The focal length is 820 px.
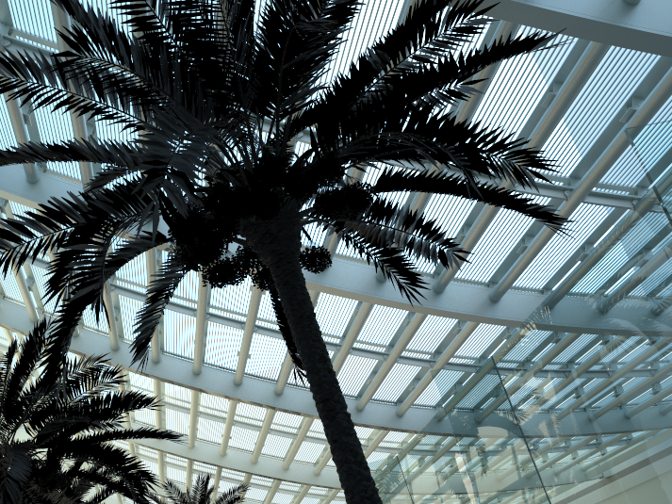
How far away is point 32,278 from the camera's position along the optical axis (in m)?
17.3

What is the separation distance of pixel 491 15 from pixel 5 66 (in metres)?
4.44

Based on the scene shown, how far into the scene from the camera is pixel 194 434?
22.5m

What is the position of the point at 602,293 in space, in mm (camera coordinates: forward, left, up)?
(4806, -1533, -245)

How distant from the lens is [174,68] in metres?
6.33

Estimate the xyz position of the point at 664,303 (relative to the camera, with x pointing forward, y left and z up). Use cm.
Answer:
(432, -170, -27)

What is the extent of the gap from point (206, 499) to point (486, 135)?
18340 millimetres

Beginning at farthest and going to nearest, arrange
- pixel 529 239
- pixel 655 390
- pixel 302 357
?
1. pixel 529 239
2. pixel 302 357
3. pixel 655 390

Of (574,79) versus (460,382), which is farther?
(574,79)

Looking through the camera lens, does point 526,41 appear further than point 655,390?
Yes

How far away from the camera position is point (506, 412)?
6.01 meters

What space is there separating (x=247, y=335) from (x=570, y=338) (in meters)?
11.4

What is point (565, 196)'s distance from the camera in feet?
36.6

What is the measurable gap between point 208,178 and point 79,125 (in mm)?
3270

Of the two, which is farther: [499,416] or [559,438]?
[499,416]

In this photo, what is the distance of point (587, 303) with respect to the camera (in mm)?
4958

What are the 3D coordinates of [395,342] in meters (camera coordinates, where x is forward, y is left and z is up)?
(16.22, -1.17, -1.79)

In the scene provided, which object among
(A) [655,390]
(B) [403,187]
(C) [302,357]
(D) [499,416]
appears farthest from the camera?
(B) [403,187]

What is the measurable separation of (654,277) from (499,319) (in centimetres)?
925

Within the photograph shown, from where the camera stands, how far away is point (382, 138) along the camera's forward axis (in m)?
6.61

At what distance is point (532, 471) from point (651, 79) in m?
5.59

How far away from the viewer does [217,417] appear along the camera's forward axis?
69.6 ft

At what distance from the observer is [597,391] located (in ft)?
16.4
